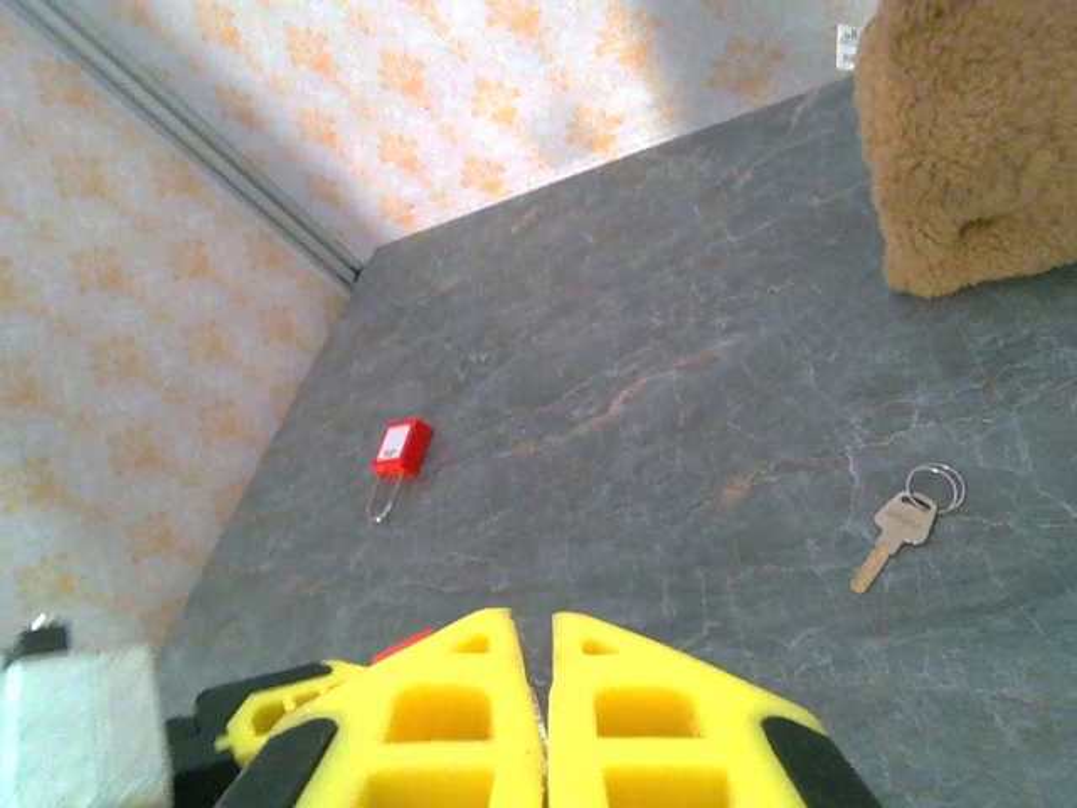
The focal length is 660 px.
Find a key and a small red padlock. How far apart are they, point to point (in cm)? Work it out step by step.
Key: at (906, 517), depth ≈ 29.2 cm
Small red padlock: at (406, 441), depth ≈ 52.5 cm
Offset across the image ≈ 27.3 cm
Depth offset = 52.5 − 29.2 = 23.3 cm
Total distance = √(offset across the image² + depth offset²) = √(27.3² + 23.3²) = 35.9 cm
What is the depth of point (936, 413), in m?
0.313
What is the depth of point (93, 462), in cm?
65.3
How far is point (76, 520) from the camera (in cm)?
63.8
